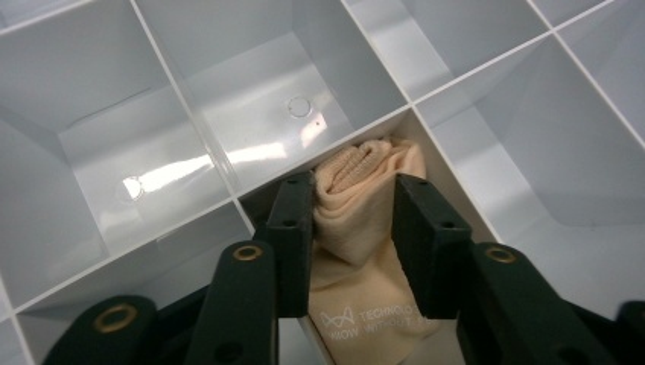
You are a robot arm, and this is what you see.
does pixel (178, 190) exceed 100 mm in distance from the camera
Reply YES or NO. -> YES.
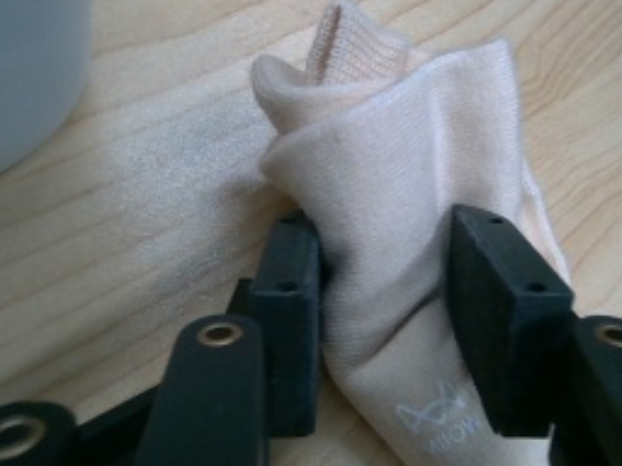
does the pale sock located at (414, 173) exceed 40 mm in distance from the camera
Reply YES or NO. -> YES.
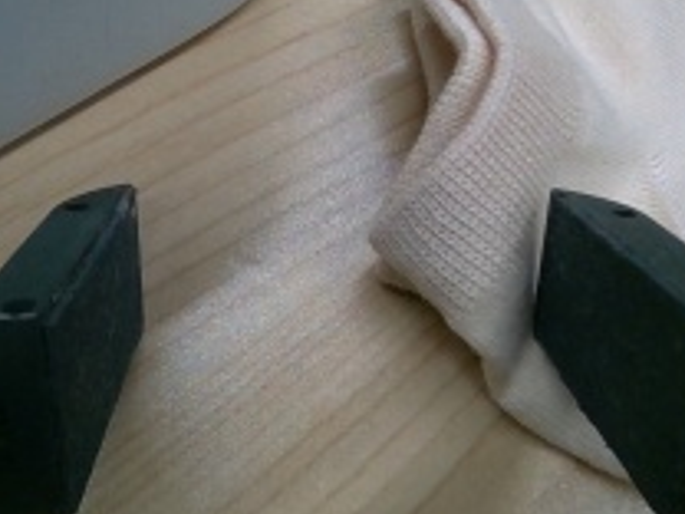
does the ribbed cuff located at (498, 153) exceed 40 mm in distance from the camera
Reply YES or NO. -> YES.
